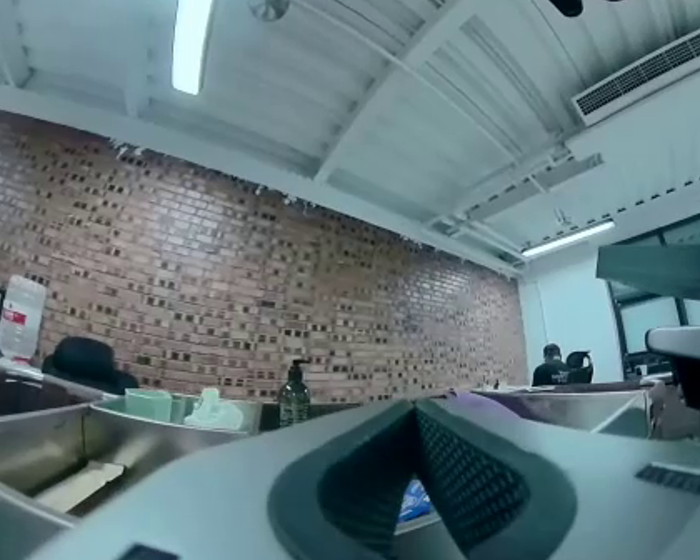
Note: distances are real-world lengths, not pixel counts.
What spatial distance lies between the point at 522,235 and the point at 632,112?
10.546ft

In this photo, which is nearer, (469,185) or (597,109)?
(597,109)

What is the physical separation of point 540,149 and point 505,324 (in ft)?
11.022

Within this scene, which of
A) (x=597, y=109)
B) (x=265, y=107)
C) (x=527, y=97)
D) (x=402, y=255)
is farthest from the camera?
(x=402, y=255)

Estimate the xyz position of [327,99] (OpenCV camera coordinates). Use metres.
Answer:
(-0.312, -1.810, 2.297)

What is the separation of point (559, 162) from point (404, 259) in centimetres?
233.1

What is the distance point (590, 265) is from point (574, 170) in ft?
9.210

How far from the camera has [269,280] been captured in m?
2.517

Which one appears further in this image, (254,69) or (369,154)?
(369,154)

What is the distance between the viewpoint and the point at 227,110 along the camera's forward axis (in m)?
2.482

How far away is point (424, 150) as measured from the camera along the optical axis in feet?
8.905

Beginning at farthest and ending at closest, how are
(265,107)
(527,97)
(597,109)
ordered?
(265,107), (527,97), (597,109)

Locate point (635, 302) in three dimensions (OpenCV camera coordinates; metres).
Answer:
(5.416, 0.472, 2.899)

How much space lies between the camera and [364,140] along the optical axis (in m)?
2.715

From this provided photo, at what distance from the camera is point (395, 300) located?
3.127 meters

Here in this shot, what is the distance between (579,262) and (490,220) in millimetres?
2680

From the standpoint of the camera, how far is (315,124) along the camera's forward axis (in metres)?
2.602

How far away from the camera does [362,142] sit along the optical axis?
2.744 meters

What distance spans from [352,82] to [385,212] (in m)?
1.729

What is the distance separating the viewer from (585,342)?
139.23 inches

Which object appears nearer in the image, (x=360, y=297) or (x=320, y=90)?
(x=320, y=90)

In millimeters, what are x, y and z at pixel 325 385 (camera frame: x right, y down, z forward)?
(-266, 1036, 2447)

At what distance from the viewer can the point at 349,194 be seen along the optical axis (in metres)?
3.426
